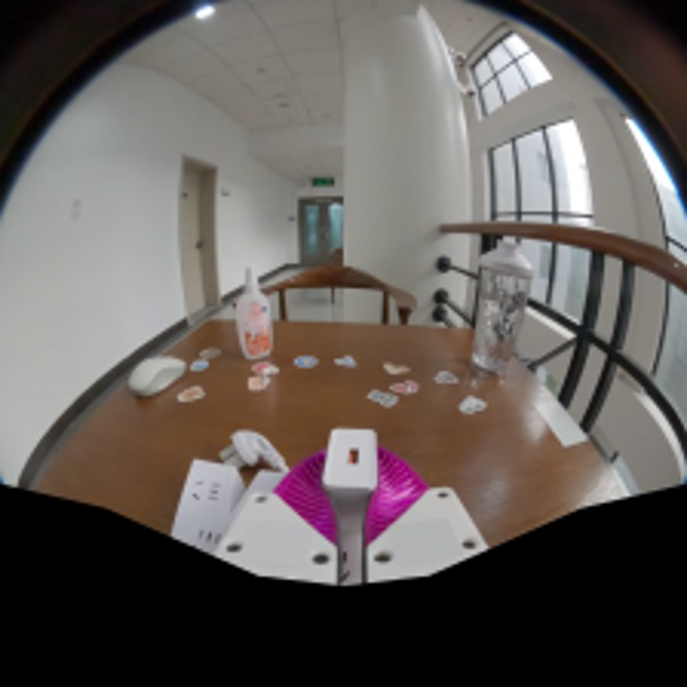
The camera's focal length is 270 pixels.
- the spot at pixel (133, 415) camera range: 0.9 ft
- camera distance the spot at pixel (207, 262) minus the spot at pixel (170, 237): 3.7 ft
- Euclidean distance the spot at pixel (139, 277) to the spot at pixel (207, 262): 5.4 ft
- farther one between the spot at pixel (378, 335) and the spot at pixel (320, 384): the spot at pixel (378, 335)
- the spot at pixel (299, 314) camera range: 11.9 ft
- the spot at pixel (139, 277) camera depth: 6.2 ft
